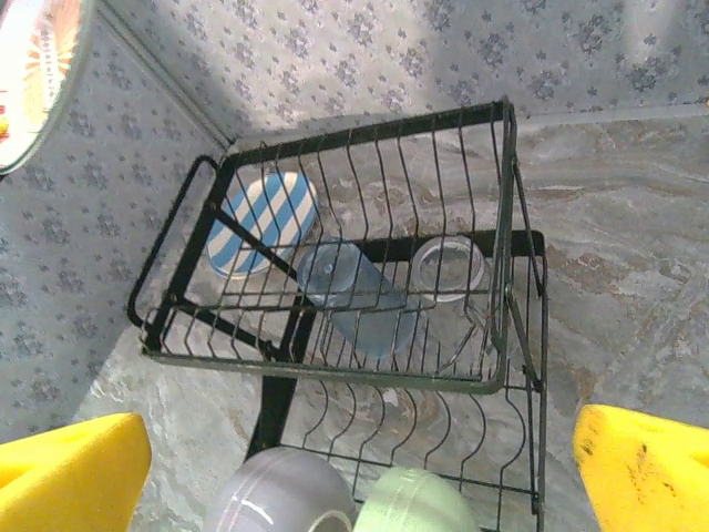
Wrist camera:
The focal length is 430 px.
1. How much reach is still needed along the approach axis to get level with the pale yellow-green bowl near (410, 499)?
That'd be 129 millimeters.
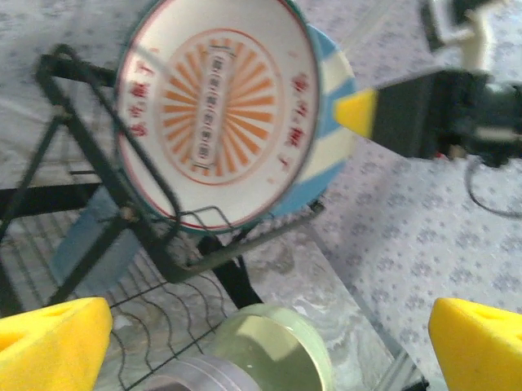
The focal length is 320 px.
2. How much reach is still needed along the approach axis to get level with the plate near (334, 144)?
That'd be 209 millimeters.
